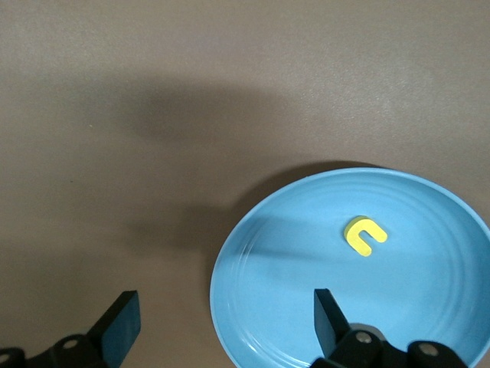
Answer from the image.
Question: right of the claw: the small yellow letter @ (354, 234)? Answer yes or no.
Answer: Yes.

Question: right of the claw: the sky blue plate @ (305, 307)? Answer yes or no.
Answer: Yes.

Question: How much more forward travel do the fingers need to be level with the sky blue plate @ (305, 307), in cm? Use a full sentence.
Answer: Depth-wise, along the approach, the sky blue plate @ (305, 307) lies in front of the fingers by 6 centimetres.

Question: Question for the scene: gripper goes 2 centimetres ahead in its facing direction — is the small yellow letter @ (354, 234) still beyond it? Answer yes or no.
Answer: Yes.

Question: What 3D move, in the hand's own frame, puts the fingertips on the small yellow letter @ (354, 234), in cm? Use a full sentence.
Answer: In the end effector's own frame, reaching the small yellow letter @ (354, 234) takes a move of 9 centimetres right, 2 centimetres up and 4 centimetres forward.

